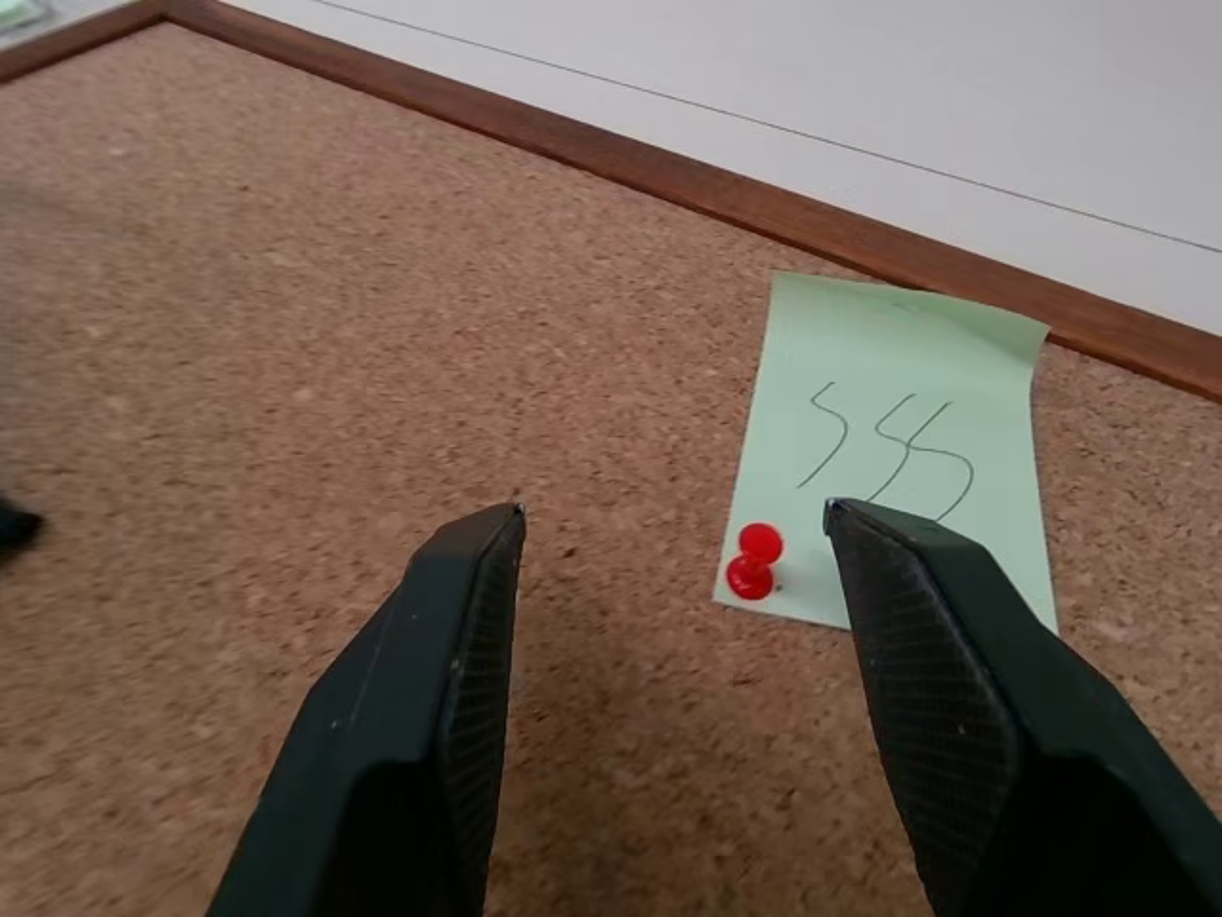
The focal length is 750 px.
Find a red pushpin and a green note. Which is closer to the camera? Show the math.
Red pushpin: at (755, 558), depth ≈ 10.9 cm
Green note: at (898, 449), depth ≈ 13.5 cm
Comparison: 10.9 < 13.5
Closer to the camera: red pushpin
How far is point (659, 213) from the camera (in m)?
0.184
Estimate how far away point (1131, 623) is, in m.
0.114
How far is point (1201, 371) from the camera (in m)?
0.147
